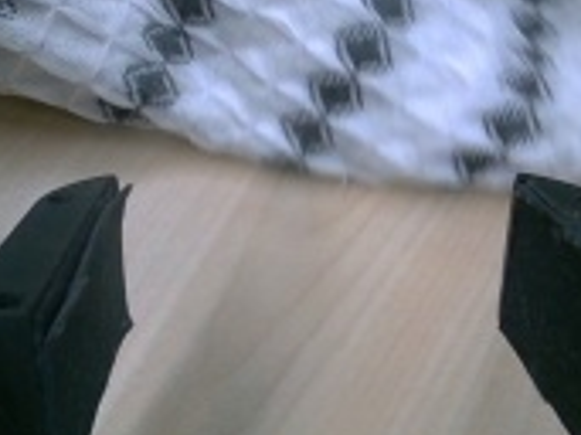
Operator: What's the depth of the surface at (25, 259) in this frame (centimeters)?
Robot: Looks like 7.6 cm.
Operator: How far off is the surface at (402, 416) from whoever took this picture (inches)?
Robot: That's 5.9 in.
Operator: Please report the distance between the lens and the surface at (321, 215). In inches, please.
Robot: 6.5 in.
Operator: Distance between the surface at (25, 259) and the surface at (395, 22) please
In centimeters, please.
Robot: 10.7 cm
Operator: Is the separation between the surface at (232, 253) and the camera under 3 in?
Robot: no
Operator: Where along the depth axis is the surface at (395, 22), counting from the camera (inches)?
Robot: About 6.2 in.
